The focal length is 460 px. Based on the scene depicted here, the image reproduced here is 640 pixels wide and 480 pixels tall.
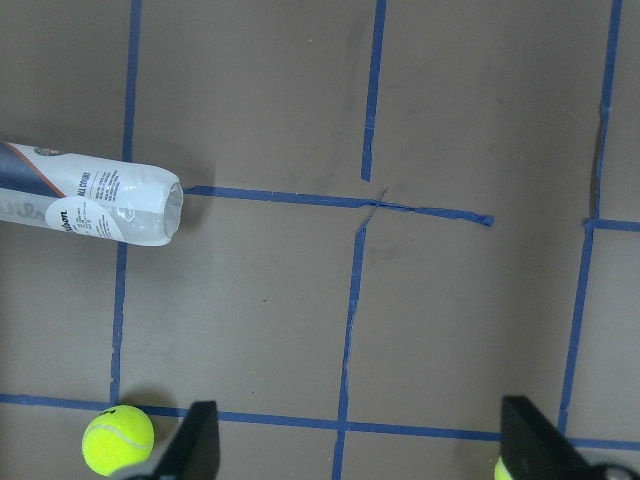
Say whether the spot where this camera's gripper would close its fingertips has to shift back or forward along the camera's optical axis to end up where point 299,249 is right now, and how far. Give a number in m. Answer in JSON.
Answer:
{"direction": "forward", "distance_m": 0.318}

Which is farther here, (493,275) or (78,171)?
(493,275)

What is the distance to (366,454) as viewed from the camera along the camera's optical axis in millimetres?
495

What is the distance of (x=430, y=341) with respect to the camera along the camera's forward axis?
48.7 cm

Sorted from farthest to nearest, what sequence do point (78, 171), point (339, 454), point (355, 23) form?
point (339, 454), point (355, 23), point (78, 171)

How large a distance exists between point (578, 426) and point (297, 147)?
0.420m

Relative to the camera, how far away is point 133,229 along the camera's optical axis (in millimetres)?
406

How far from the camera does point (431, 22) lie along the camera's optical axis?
1.519 feet

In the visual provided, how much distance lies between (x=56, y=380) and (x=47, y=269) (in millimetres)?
118

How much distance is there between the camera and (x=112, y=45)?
46.1 cm

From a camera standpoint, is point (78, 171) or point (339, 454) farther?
point (339, 454)

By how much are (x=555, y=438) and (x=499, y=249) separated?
386 millimetres

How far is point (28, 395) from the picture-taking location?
48.7 centimetres

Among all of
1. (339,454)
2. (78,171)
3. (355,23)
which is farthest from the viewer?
(339,454)

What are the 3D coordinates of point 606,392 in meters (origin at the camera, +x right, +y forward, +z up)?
(0.304, 0.492, -0.161)

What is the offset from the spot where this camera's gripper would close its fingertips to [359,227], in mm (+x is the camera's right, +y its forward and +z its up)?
(27, 317, 72)

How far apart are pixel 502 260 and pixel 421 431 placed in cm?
20.0

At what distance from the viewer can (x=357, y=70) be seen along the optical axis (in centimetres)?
46.5

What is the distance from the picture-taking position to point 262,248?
47.8 centimetres

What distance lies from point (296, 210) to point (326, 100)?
0.115m

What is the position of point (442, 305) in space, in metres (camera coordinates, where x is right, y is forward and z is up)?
(0.126, 0.484, -0.067)

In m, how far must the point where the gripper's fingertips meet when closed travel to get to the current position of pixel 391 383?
0.347

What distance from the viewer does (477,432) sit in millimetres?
494

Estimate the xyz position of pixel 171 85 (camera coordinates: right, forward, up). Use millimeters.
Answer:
(-150, 465, 157)

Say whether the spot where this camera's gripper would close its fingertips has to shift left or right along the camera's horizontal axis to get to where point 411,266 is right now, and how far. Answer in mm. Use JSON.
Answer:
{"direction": "right", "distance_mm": 81}

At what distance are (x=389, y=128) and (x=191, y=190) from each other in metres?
0.211

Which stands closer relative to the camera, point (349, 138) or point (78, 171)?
point (78, 171)
